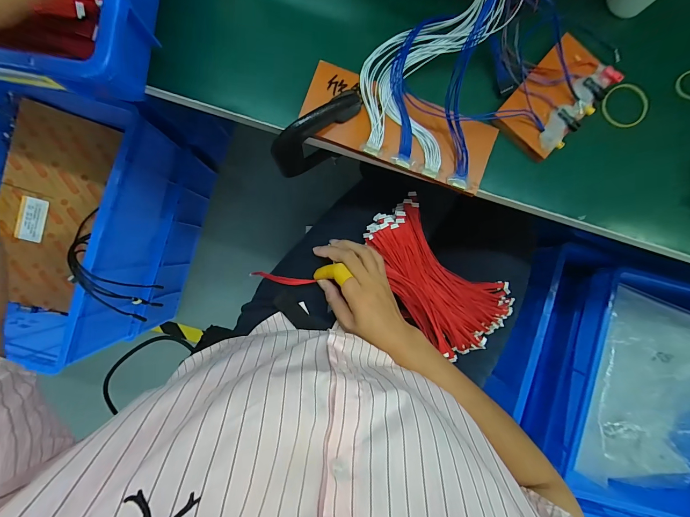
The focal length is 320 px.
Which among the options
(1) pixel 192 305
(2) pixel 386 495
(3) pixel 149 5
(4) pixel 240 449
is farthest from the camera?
(1) pixel 192 305

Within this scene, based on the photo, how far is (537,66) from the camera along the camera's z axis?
1.080 feet

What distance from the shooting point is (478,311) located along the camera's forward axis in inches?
17.57

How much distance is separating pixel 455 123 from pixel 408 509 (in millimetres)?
319

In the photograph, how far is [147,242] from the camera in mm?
768

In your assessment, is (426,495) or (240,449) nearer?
(240,449)

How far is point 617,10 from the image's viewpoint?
1.116ft

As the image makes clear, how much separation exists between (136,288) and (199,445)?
0.69 meters

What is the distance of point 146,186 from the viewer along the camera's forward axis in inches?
27.71

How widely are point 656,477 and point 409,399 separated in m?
0.72

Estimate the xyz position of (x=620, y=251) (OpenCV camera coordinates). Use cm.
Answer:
(49.1, -1.2, 56.7)

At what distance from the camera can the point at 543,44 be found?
1.071 ft

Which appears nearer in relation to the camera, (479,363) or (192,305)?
(479,363)

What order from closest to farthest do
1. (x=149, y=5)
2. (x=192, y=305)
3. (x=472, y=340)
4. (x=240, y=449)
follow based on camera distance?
(x=240, y=449) → (x=149, y=5) → (x=472, y=340) → (x=192, y=305)

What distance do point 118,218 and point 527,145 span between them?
0.72 m

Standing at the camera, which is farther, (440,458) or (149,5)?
(149,5)

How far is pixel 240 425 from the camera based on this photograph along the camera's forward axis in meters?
0.21

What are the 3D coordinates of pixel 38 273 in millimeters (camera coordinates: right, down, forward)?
(-710, 35, 726)

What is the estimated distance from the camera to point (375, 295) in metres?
0.39

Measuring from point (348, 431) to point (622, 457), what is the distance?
72.1cm

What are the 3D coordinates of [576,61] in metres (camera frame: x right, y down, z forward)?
(0.243, -0.207, 0.329)

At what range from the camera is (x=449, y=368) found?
0.41 m

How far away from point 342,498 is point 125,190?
2.240 feet
